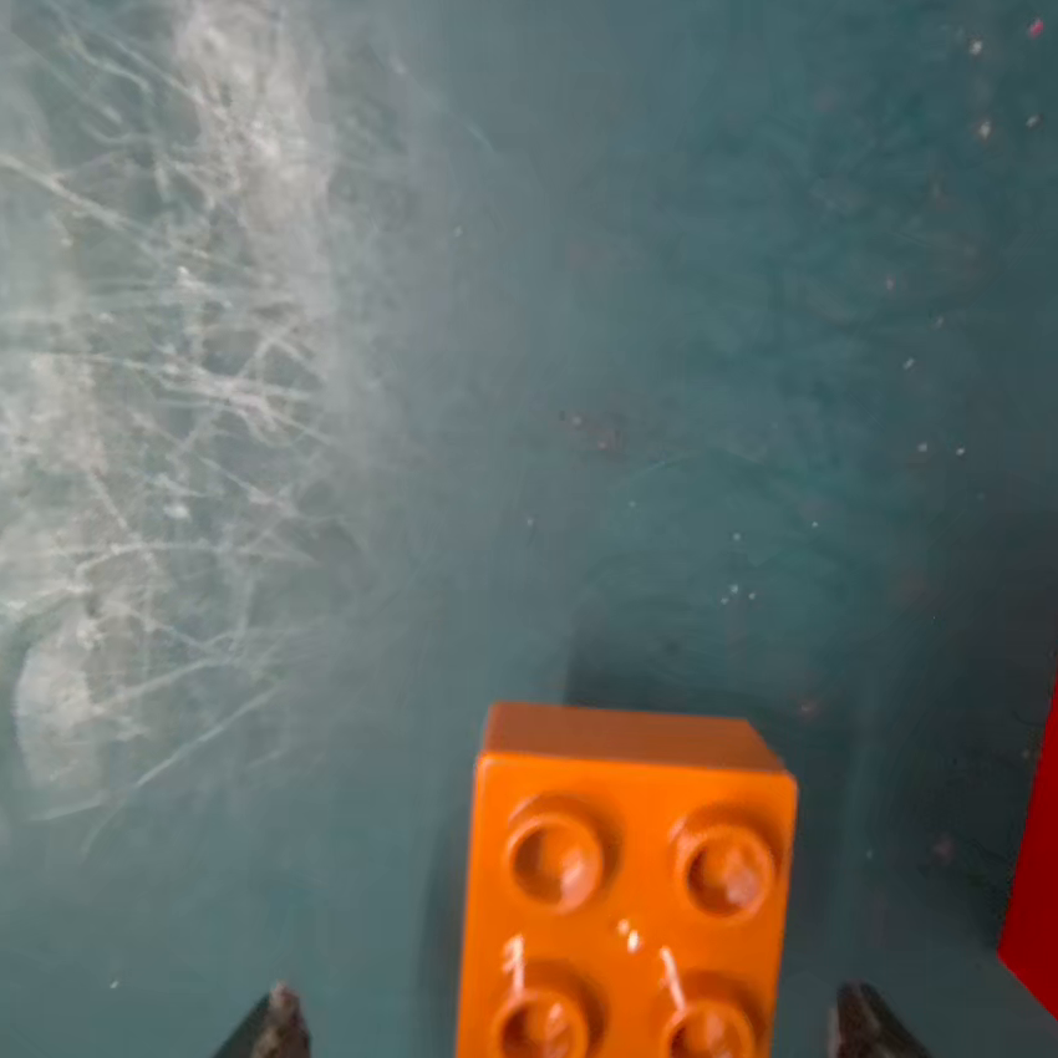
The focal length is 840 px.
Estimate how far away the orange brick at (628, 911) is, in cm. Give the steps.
Physical size ≈ 3.1 cm
Edges: (467, 899), (783, 923)
Size in the image = sqrt((783 - 467)^2 + (923 - 899)^2) = 317 px
Depth = focal length * physical size / size in the image = 840 * 3.1 / 317 = 8.2 cm
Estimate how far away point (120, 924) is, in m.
0.121
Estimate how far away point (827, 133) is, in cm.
11.5
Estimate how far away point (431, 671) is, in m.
0.120
